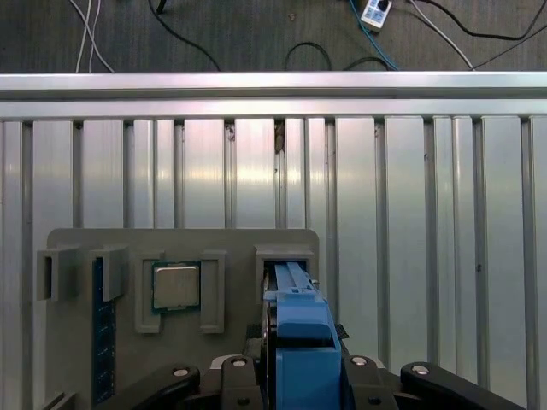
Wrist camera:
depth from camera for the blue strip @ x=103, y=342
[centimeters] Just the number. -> 24.0
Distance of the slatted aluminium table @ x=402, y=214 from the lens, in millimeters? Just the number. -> 270
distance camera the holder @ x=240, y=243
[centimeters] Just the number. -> 25.7
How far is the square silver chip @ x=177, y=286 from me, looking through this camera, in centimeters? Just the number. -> 24.8
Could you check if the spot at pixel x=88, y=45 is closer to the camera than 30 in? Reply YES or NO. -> NO.
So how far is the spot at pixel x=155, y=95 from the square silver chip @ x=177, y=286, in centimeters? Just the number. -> 15.3
